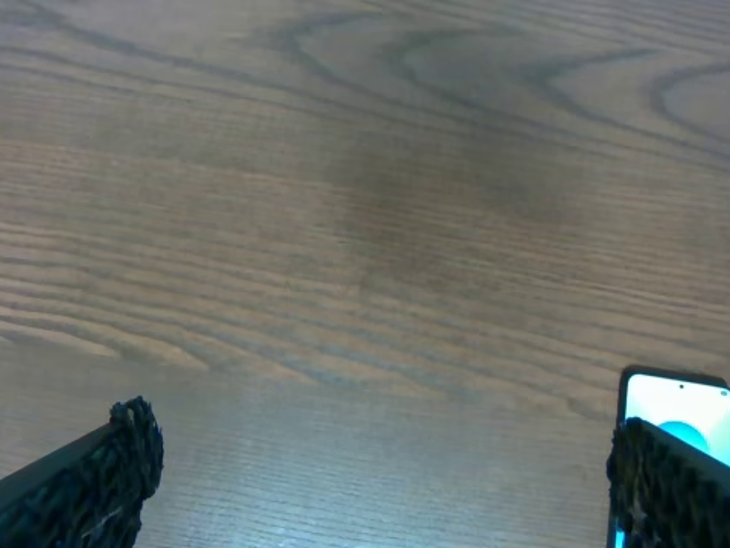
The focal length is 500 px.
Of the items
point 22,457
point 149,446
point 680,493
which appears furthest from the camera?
point 22,457

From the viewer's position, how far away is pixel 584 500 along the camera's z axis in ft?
1.026

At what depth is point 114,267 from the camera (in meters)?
0.349

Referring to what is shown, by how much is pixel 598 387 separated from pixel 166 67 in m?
0.391

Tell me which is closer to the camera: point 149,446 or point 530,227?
point 149,446

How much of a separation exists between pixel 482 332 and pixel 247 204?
18.9 centimetres

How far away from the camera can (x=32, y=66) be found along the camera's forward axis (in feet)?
1.253

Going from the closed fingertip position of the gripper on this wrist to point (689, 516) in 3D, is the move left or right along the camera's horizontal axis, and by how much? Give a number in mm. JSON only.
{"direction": "right", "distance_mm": 47}

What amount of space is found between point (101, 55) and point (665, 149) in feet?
1.425

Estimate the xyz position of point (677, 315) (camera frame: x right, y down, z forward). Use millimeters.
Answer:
(219, 29, 335)

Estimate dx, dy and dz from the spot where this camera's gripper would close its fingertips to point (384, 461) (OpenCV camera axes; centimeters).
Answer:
(1.0, 8.8, 22.5)

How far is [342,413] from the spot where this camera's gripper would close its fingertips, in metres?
0.239

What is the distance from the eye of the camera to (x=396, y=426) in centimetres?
32.4

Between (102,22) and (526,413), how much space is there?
42.9 cm

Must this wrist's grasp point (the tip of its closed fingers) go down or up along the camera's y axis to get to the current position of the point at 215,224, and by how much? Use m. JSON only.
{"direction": "up", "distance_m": 0.069}

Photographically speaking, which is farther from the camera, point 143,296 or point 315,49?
point 315,49

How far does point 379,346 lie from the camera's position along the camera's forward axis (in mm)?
335

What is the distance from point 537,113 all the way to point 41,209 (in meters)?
0.368

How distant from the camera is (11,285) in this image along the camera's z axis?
34.8 cm

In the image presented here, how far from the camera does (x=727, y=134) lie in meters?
0.363

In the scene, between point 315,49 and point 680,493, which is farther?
point 315,49

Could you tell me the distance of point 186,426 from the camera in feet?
1.073

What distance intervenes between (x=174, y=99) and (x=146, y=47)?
0.050 m

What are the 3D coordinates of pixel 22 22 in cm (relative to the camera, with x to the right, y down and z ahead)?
(-26.5, -19.5, 39.0)

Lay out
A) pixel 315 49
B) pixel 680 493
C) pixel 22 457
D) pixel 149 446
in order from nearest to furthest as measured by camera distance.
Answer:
pixel 680 493 → pixel 149 446 → pixel 22 457 → pixel 315 49

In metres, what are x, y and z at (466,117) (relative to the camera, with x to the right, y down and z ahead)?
(0.076, -0.117, 0.368)

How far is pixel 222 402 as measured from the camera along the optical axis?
33.0cm
